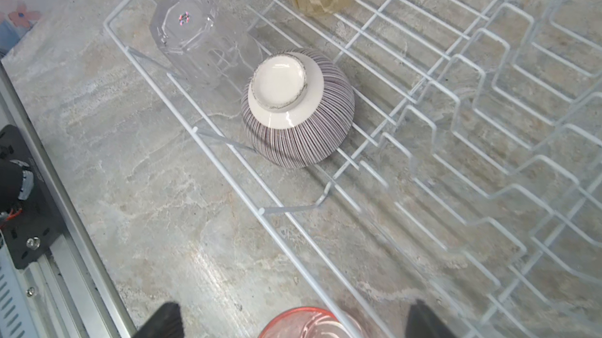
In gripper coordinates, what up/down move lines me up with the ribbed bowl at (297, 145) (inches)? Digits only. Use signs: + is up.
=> -1.9
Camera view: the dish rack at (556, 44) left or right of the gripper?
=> right
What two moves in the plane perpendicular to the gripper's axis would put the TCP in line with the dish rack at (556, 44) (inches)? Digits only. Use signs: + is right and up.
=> 9.7, 0.9
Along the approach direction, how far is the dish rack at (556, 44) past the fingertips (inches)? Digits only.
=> 9.4
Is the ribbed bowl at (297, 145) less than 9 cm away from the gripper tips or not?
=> No.
